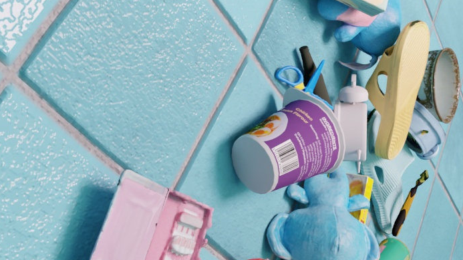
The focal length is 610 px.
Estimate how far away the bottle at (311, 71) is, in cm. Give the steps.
Edges: (305, 45), (322, 99)
True span across the line of sight ≈ 9.0 cm
Span in pixels = sqrt((322 - 305)^2 + (99 - 45)^2) = 57 px
Depth = focal length * true span / span in pixels = 610 * 9.0 / 57 = 96.3 cm
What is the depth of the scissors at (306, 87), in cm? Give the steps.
Edges: (275, 71), (332, 109)
True span across the line of sight ≈ 10.5 cm
Span in pixels = sqrt((332 - 275)^2 + (109 - 71)^2) = 69 px
Depth = focal length * true span / span in pixels = 610 * 10.5 / 69 = 92.8 cm
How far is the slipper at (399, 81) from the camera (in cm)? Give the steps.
Edges: (414, 20), (378, 156)
True span across the line of sight ≈ 24.7 cm
Span in pixels = sqrt((414 - 378)^2 + (156 - 20)^2) = 141 px
Depth = focal length * true span / span in pixels = 610 * 24.7 / 141 = 106.9 cm
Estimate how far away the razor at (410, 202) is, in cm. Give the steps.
Edges: (426, 170), (392, 235)
True span across the line of sight ≈ 14.5 cm
Span in pixels = sqrt((426 - 392)^2 + (235 - 170)^2) = 73 px
Depth = focal length * true span / span in pixels = 610 * 14.5 / 73 = 121.2 cm
